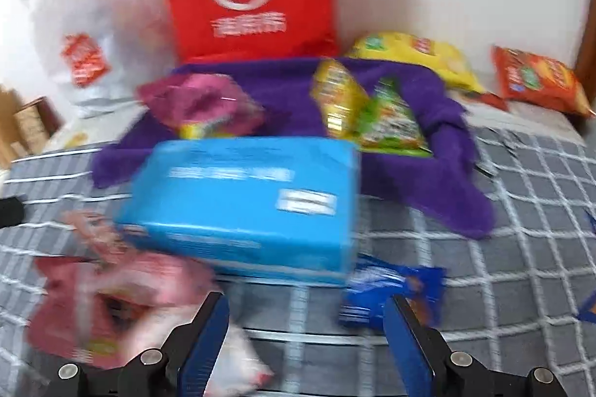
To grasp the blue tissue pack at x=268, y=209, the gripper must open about 9.3 cm.
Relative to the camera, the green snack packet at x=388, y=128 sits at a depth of 24.2 cm.
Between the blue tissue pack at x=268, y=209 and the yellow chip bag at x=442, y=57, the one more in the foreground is the blue tissue pack.
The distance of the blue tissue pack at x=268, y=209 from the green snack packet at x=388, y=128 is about 14.0 cm.
